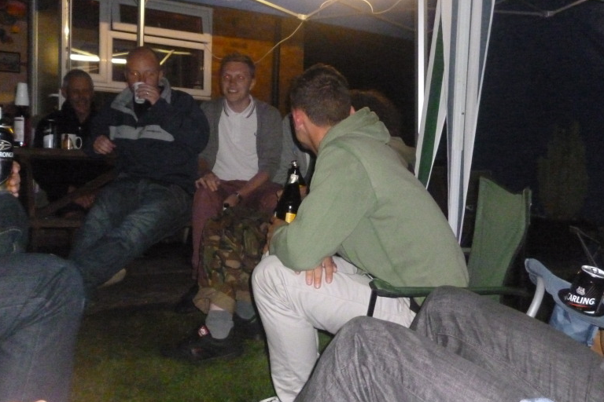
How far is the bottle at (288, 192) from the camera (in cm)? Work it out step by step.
Opposite edges: (296, 162), (277, 219)
Physical size: about 18.2 cm
Size in pixels = sqrt((296 - 277)^2 + (219 - 162)^2) = 60 px
Focal length: about 650 px
Distance = focal length * physical size / size in pixels = 650 * 18.2 / 60 = 197.2 cm
